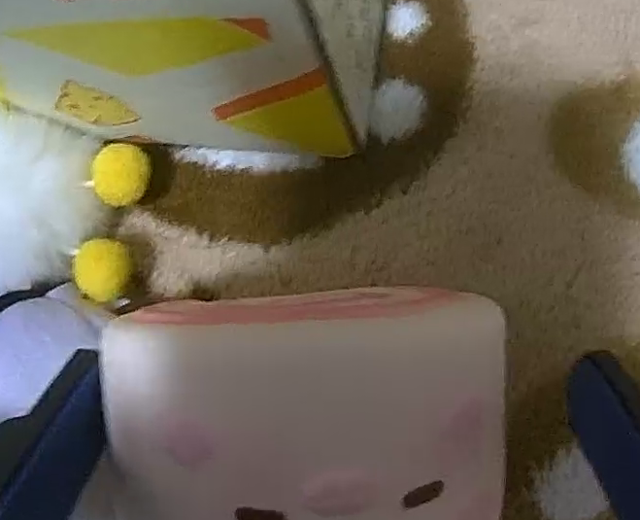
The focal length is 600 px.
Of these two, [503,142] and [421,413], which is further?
[503,142]

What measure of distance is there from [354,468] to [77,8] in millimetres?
87

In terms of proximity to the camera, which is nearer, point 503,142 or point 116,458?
point 116,458

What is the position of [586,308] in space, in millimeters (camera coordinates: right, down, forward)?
(64, 13, 134)

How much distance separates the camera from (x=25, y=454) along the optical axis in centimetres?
8.1

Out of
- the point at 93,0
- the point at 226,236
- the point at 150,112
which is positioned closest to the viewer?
the point at 93,0

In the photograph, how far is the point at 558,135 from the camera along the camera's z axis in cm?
14.4

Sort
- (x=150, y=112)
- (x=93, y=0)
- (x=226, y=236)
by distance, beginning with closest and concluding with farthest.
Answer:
(x=93, y=0)
(x=150, y=112)
(x=226, y=236)

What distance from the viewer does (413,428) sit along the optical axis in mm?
90

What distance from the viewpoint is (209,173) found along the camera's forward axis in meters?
0.163

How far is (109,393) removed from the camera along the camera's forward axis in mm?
97

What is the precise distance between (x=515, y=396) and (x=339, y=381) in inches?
2.51

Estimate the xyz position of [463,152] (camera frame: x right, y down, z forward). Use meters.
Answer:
(0.037, -0.027, 0.149)

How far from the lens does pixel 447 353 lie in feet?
0.309

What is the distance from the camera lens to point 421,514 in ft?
0.301

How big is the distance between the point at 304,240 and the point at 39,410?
8.2cm

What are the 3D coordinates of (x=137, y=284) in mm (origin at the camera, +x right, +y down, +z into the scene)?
(-50, 7, 161)

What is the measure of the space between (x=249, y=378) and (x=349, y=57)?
6.9cm

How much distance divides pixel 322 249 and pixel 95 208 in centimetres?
6.1

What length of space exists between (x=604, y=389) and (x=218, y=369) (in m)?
0.064

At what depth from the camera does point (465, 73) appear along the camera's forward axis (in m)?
0.153

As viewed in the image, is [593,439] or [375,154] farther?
[375,154]

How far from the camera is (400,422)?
0.090m
